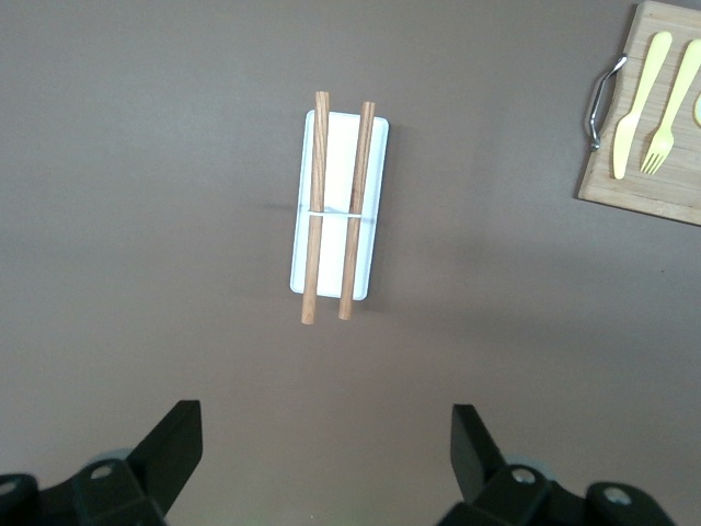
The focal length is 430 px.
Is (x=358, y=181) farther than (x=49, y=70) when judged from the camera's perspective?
No

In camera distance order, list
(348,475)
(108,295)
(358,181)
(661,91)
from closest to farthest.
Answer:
(358,181) < (661,91) < (108,295) < (348,475)

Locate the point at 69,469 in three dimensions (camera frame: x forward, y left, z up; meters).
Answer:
(0.645, 0.436, -0.310)

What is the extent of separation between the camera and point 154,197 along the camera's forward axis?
0.567 meters

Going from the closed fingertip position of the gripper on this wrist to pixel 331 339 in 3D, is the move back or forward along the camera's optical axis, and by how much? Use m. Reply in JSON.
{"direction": "forward", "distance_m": 0.434}

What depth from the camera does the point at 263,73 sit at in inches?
21.11

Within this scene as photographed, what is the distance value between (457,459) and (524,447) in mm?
566

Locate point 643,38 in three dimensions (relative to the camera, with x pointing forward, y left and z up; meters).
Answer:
(0.510, -0.351, 0.277)

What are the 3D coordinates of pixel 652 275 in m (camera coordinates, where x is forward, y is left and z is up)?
(0.572, -0.405, -0.011)

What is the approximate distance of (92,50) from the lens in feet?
1.755

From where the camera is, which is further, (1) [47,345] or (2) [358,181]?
(1) [47,345]

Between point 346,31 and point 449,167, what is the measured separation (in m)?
0.213

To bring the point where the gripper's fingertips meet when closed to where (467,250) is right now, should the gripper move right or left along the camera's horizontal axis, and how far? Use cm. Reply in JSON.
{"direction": "right", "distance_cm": 16.3}

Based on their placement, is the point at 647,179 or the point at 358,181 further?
the point at 647,179

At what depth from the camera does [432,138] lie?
0.546m

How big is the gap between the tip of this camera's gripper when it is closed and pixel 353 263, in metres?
0.329

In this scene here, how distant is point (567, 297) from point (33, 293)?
74.7 cm

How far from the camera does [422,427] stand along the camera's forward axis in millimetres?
620

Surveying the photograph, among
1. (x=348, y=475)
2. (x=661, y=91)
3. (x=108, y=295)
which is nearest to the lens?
(x=661, y=91)

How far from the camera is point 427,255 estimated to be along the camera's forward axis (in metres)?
0.574

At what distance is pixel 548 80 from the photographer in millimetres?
530

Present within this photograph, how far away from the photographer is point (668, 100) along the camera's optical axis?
1.697 ft

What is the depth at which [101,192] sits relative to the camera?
22.33 inches

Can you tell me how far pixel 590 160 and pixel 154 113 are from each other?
1.854 feet

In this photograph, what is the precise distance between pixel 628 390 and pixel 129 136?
30.38 inches

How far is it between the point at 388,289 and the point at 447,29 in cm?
33.9

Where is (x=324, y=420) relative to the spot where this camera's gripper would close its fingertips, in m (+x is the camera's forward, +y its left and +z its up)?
(0.457, 0.032, -0.161)
